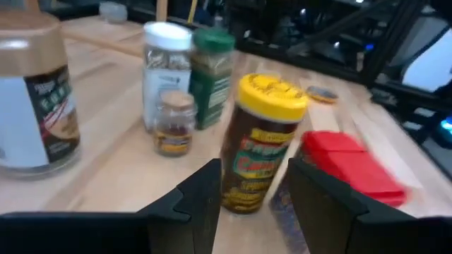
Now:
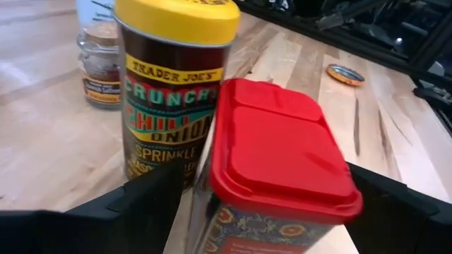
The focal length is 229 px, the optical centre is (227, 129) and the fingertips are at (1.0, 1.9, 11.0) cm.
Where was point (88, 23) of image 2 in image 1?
[156, 92]
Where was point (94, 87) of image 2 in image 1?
[169, 142]
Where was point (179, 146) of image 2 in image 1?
[270, 177]
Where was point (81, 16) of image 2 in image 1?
[149, 87]
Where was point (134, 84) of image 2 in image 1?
[254, 145]
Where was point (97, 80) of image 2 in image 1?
[172, 136]
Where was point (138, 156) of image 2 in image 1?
[240, 189]
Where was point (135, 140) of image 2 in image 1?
[239, 179]
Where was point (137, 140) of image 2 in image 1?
[243, 178]
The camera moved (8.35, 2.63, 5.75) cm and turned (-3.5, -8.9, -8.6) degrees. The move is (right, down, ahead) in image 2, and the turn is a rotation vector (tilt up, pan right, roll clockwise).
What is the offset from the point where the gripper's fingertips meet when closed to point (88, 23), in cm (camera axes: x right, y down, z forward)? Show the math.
Match in image 1: (156, 92)
Lens distortion: small
Corrected for the turn = (156, 92) rotated by (3.5, 8.9, 8.6) degrees = (200, 72)
Parallax in x = 200 - 88 = 112 px
Pixels from centre = 200 - 227 = -27 px
Depth = (focal length * move right - pixels from centre * move ahead) / parallax = (229 * 8.35 - (-27) * 5.75) / 112 = (1912.15 - (-155.25)) / 112 = 2067.4 / 112 = 18.5 cm
Right of the camera: about -11.5 cm
Down from the camera: about -8.6 cm
From the fingertips = (right, down, depth) - fingertips = (-11.5, -8.6, 18.5) - (1.0, 1.9, 11.0) = (-12.5, -10.5, 7.5) cm
Between the fingers? no
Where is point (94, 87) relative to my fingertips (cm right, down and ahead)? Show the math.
Match in image 1: (169, 142)
Lens distortion: small
Corrected for the turn = (169, 142) rotated by (3.5, 8.9, 8.6) degrees = (205, 122)
Parallax in x = 205 - 94 = 111 px
Pixels from centre = 205 - 227 = -22 px
Depth = (focal length * move right - pixels from centre * move ahead) / parallax = (229 * 8.35 - (-22) * 5.75) / 111 = (1912.15 - (-126.5)) / 111 = 2038.65 / 111 = 18.4 cm
Right of the camera = (x - centre x) * depth / focal length = (94 - 227) * 18.4 / 229 = -10.7 cm
Down from the camera = (y - centre y) * depth / focal length = (87 - 129) * 18.4 / 229 = -3.4 cm
From the fingertips = (right, down, depth) - fingertips = (-10.7, -3.4, 18.4) - (1.0, 1.9, 11.0) = (-11.7, -5.3, 7.4) cm
Between the fingers? no
